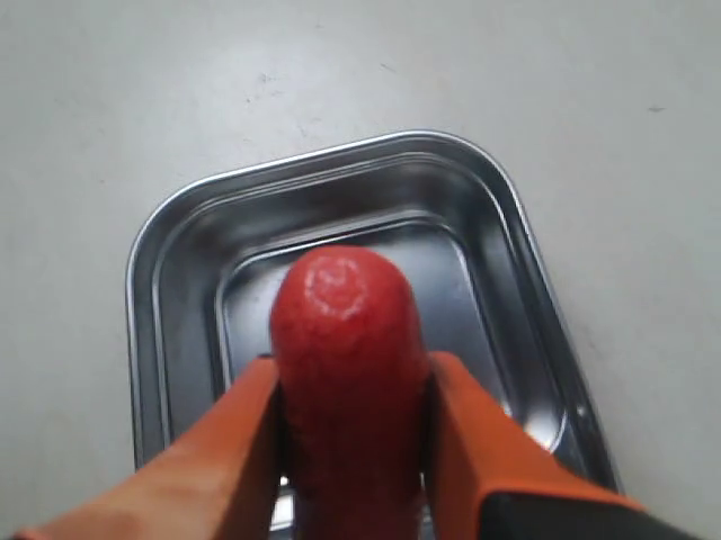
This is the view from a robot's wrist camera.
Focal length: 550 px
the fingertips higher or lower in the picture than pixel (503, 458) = Higher.
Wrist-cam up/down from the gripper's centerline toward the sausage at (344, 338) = Up.
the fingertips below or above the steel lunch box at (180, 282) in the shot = Below.
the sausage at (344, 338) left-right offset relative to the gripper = Left: 2 mm.
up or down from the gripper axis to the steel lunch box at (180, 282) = Down.
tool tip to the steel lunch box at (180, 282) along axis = 110 mm.
